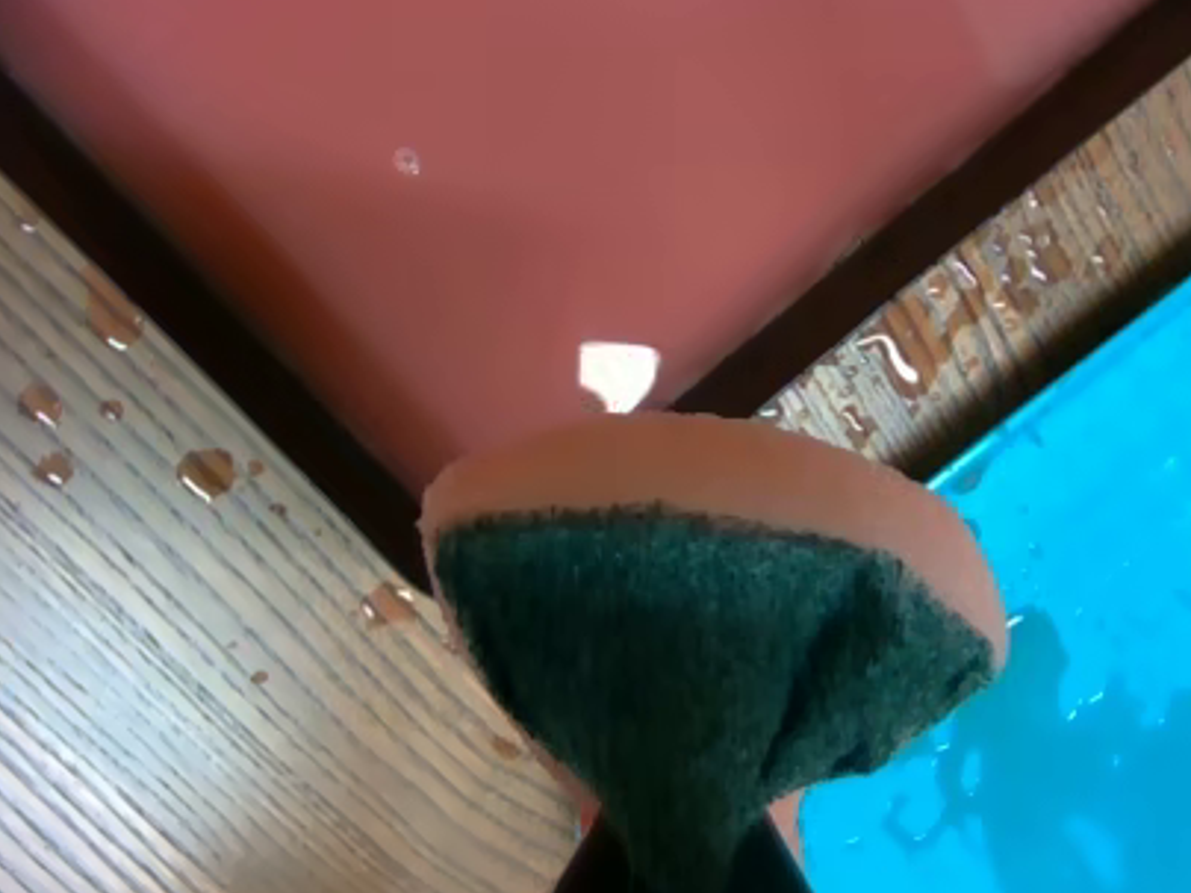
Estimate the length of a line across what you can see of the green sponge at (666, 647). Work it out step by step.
Real span ~ 2.7 cm
Edges: (548, 747), (800, 535)
Span in the image = sqrt((800 - 548)**2 + (747 - 535)**2) = 329 px
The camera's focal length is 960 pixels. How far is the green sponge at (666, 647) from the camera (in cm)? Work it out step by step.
Distance from the camera = focal length * real span / span in the image = 960 * 2.7 / 329 = 7.9 cm
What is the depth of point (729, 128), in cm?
23.6
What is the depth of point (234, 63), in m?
0.21
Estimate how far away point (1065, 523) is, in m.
0.29
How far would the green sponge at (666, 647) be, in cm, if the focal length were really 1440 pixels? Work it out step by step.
Distance from the camera = focal length * real span / span in the image = 1440 * 2.7 / 329 = 11.8 cm
